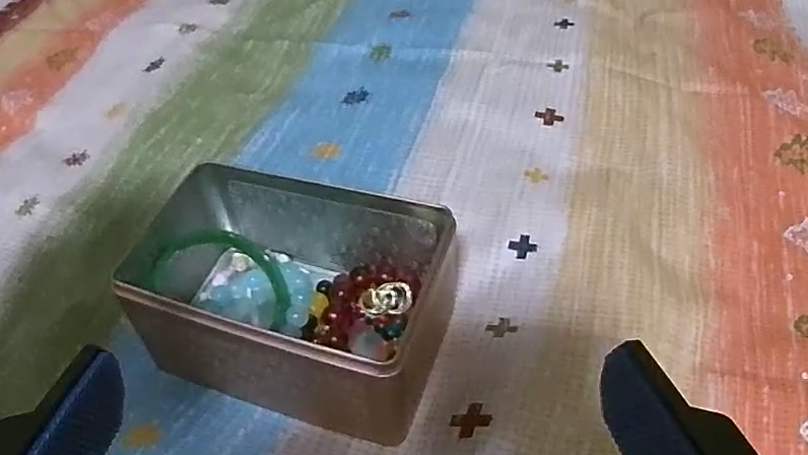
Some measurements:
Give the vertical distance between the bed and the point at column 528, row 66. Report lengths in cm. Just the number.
0.0

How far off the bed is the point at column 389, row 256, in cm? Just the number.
2.2

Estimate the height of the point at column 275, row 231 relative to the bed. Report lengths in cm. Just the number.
2.2

